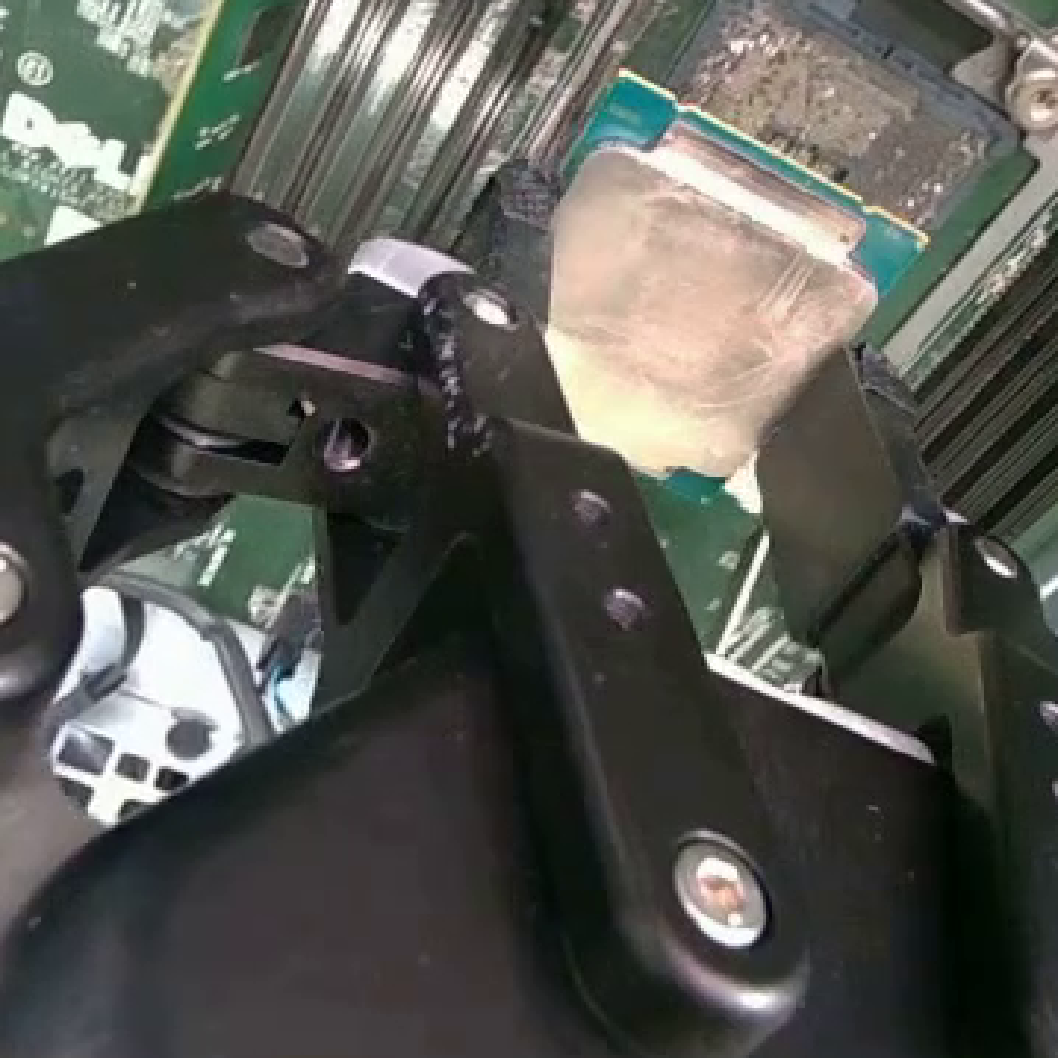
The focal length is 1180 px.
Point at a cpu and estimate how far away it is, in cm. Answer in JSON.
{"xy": [699, 296], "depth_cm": 14.4}
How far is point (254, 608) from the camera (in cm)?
25.0
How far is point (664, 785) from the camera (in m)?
0.07
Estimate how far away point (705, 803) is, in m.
0.07
